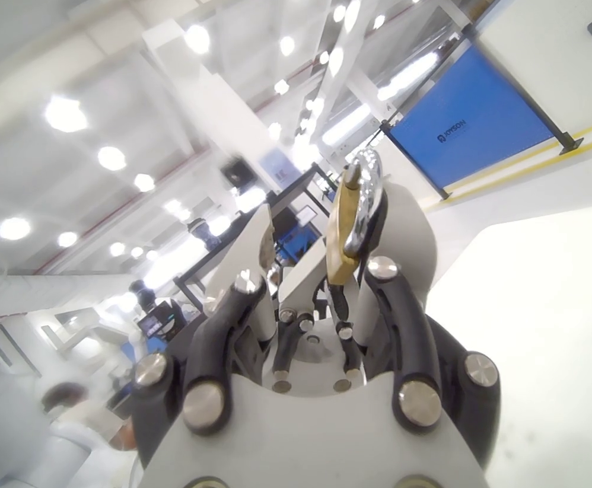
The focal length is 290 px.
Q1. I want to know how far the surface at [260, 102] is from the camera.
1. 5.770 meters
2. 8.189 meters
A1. 1

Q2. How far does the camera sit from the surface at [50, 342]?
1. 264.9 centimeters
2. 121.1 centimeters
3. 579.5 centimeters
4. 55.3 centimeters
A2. 3

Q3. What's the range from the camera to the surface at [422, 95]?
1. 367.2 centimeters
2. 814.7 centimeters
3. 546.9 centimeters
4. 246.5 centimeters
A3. 4

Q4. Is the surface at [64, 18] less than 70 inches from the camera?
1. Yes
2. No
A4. 2

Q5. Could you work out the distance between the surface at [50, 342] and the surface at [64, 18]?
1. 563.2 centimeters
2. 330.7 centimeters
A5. 1

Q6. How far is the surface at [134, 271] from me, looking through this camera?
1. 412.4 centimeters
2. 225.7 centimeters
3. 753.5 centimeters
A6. 3

